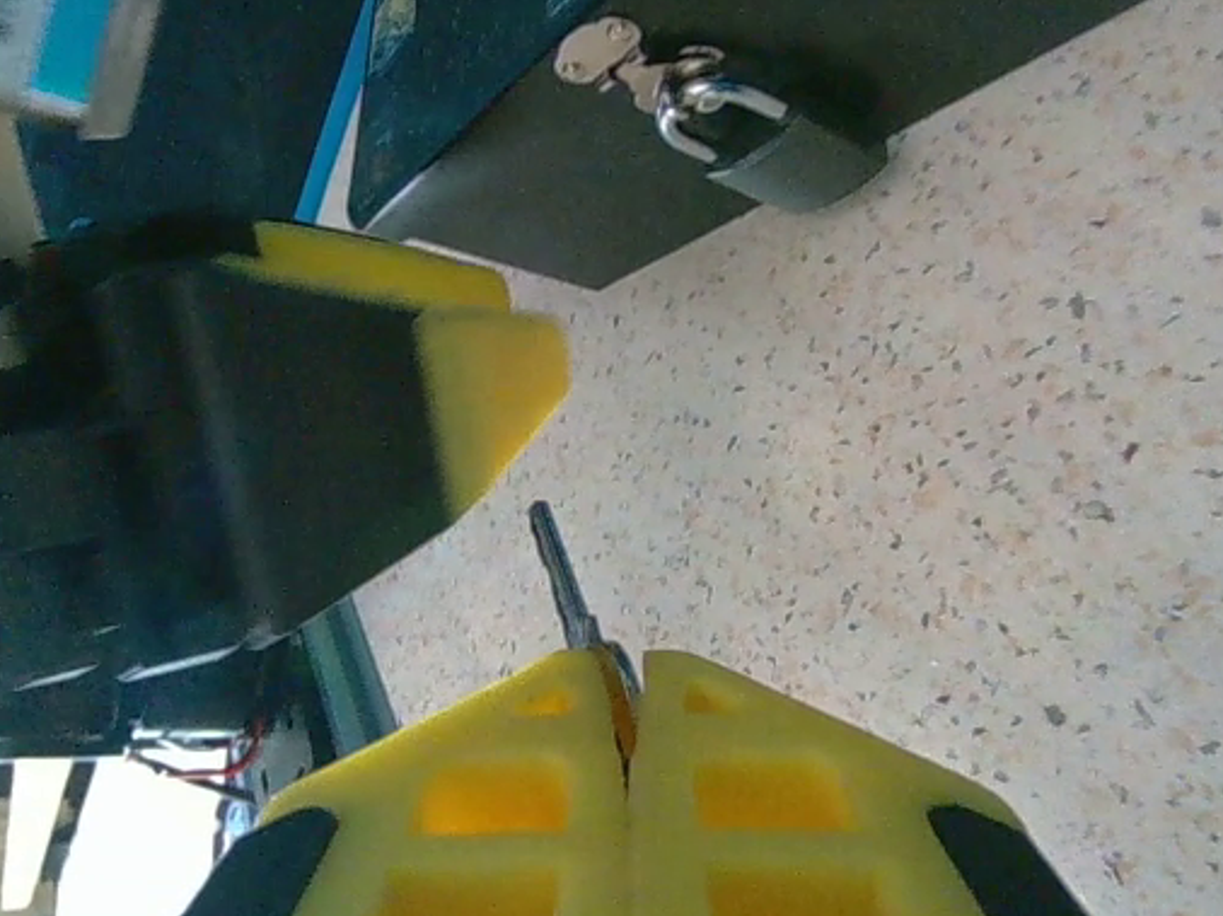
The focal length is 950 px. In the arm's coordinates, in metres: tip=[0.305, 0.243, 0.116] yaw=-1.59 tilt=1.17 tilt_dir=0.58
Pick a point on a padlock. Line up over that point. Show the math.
Padlock: pixel (808, 167)
Where the gripper would land: (1158, 718)
Gap right in the image ≈ -0.041 m
Gap up in the image ≈ 0.119 m
Image right, in the arm's axes = (cos(yaw), sin(yaw)) = (cos(-1.59), sin(-1.59)) = (-0.019, -1.000)
Image up, in the arm's axes = (-sin(yaw), cos(yaw)) = (1.000, -0.019)
Move = gap right × image right + gap up × image up = -0.041 × (-0.019, -1.000) + 0.119 × (1.000, -0.019) = (0.120, 0.039) m
Target = tip + move = (0.305, 0.243) + (0.120, 0.039) = (0.425, 0.282) m
Length of the move = √(0.120² + 0.039²) = 0.126 m
Lined up before the move (within 0.02 m)? 0.126 ≥ 0.02, so no
